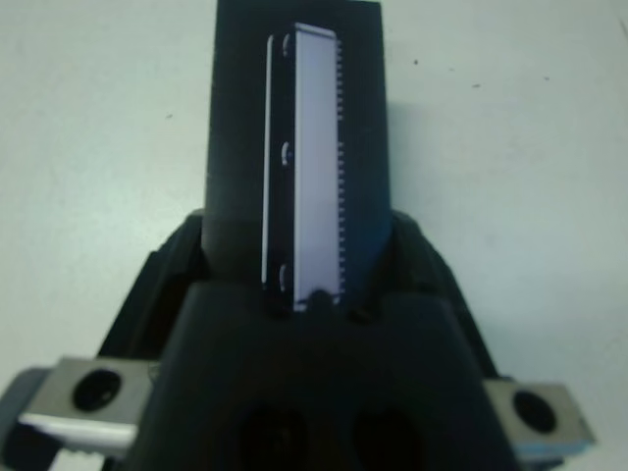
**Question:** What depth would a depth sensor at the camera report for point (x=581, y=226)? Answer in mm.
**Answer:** Approximately 157 mm

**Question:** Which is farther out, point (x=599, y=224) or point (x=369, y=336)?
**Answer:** Point (x=599, y=224)

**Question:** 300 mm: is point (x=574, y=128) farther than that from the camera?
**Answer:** Nope

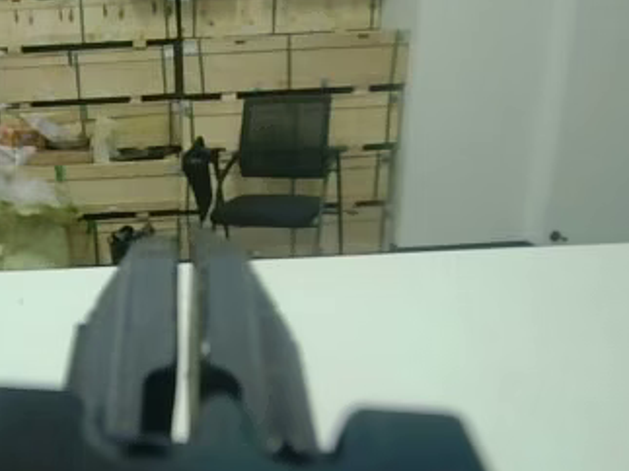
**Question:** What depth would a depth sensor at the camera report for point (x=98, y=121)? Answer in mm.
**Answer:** Approximately 2343 mm

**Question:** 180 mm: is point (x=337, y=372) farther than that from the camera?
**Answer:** Yep

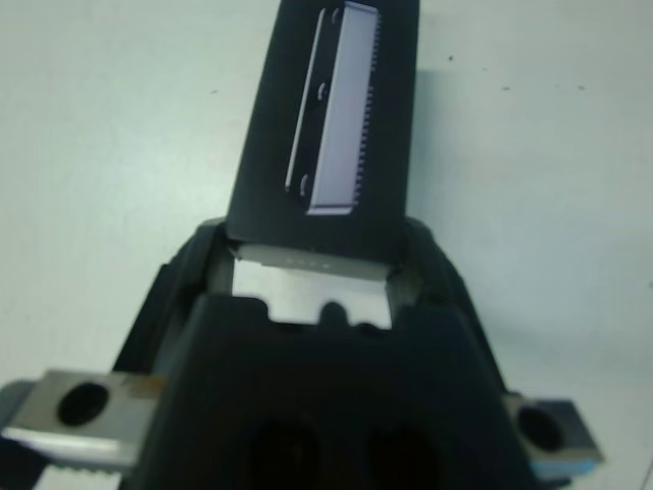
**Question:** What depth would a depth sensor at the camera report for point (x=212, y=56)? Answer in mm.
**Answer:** Approximately 175 mm

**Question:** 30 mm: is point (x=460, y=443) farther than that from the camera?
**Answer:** Yep

